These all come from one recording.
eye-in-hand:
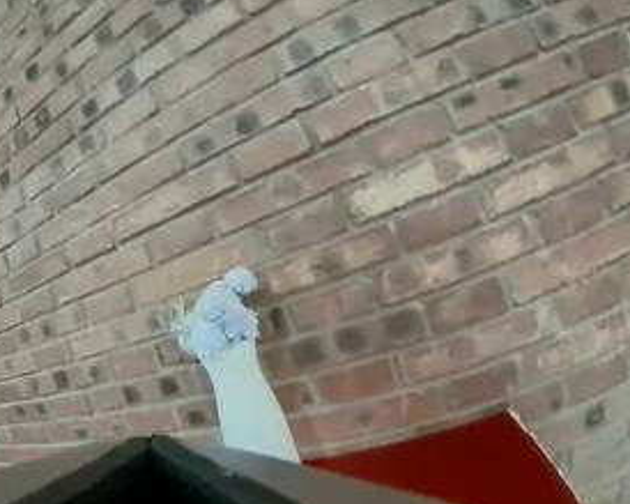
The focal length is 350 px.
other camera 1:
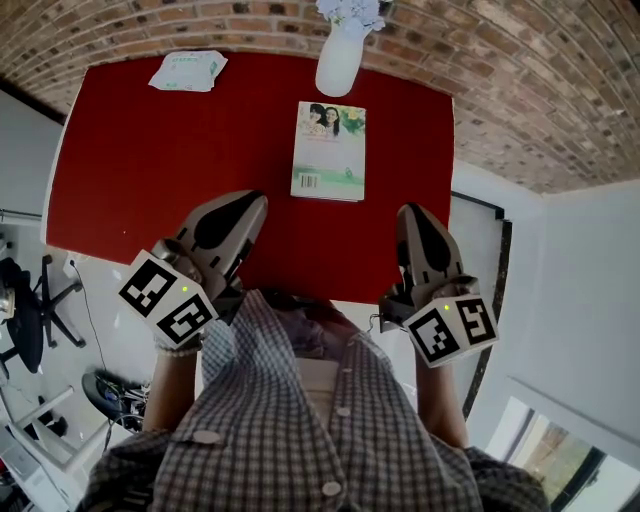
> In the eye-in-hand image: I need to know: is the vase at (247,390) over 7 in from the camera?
yes
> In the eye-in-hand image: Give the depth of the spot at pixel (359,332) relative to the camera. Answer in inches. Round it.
about 20 in
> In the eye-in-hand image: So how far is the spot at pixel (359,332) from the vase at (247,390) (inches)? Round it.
about 7 in
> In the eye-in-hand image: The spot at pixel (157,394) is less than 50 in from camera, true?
yes
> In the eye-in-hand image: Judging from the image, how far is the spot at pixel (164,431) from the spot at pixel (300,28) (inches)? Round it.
about 28 in
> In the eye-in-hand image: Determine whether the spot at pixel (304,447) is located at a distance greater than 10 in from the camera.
yes
